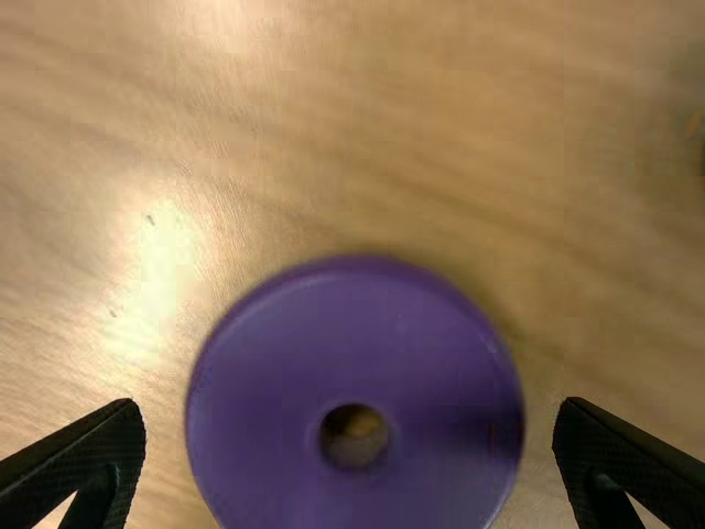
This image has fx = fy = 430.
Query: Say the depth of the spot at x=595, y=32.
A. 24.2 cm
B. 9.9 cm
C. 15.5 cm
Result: B
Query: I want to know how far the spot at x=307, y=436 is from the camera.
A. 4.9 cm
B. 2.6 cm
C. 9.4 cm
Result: C
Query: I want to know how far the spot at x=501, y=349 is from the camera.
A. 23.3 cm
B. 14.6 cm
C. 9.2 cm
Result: C
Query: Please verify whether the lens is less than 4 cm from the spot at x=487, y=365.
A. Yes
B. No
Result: B
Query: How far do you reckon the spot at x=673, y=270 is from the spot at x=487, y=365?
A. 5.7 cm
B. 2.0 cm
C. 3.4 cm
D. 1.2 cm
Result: A
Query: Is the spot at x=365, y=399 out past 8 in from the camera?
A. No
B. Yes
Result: A
